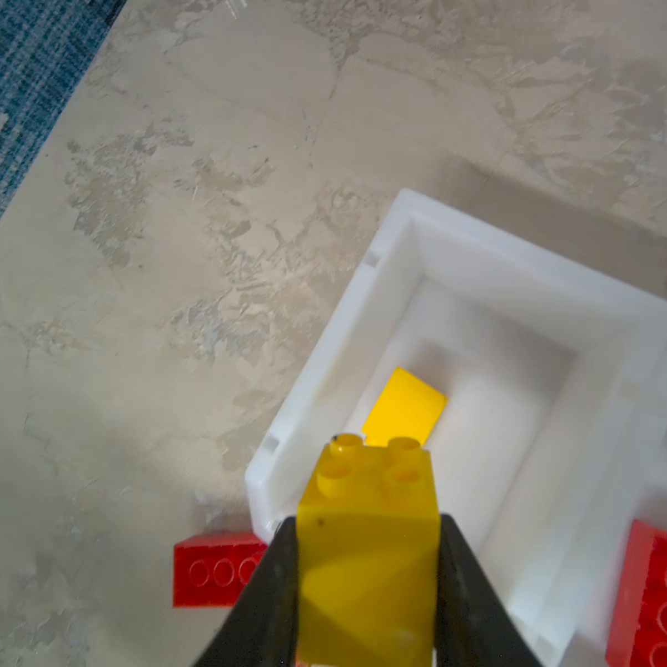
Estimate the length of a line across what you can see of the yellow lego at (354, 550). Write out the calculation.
Actual size ≈ 3.1 cm
Edge pixels: (299, 550), (437, 550)
Size in pixels = 437 - 299 = 138 px
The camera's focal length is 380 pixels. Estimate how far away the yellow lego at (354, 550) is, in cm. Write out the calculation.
Depth = focal length × actual size / size in pixels = 380 × 3.1 / 138 = 8.5 cm
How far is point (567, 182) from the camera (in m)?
0.237
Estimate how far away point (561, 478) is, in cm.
14.2
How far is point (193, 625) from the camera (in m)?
0.236
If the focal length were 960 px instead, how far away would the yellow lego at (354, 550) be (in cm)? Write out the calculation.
Depth = focal length × actual size / size in pixels = 960 × 3.1 / 138 = 21.6 cm
